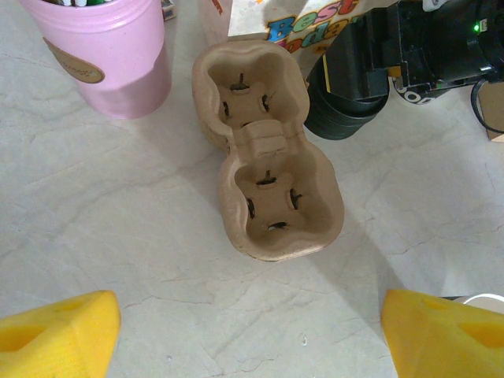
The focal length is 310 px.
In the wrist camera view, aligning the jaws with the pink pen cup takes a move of 11.1cm left and 6.9cm up.
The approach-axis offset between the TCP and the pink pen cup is 20.2cm.
